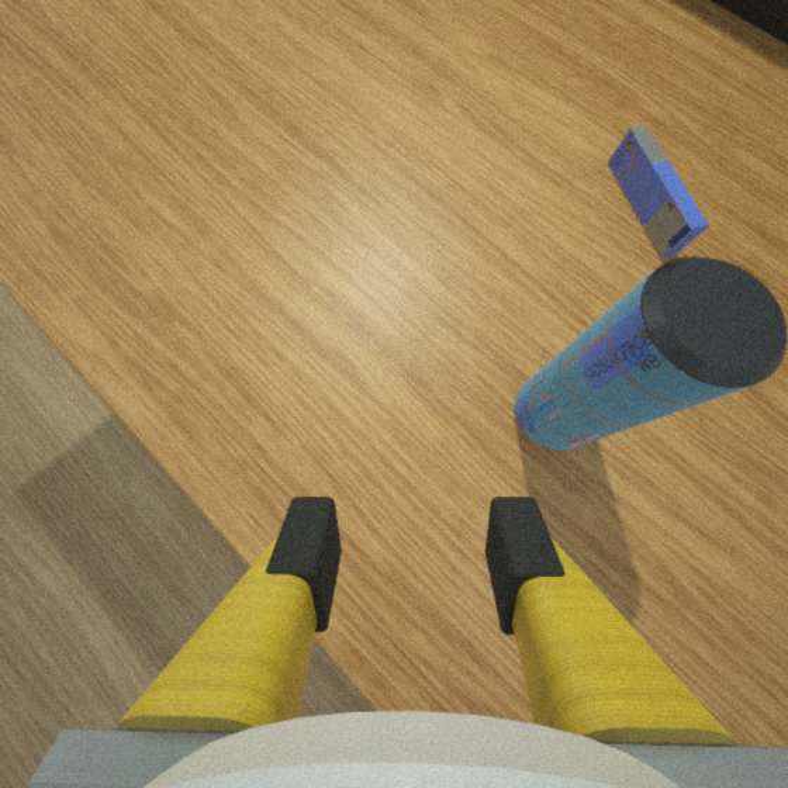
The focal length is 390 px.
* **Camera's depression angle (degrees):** 72
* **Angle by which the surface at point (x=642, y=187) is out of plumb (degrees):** 0
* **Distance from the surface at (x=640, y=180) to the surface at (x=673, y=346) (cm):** 25.8
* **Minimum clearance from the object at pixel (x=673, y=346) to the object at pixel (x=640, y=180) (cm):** 14.2
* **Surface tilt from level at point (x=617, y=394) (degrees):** 90
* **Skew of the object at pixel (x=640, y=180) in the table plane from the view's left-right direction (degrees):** 75
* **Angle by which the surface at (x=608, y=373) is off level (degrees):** 90
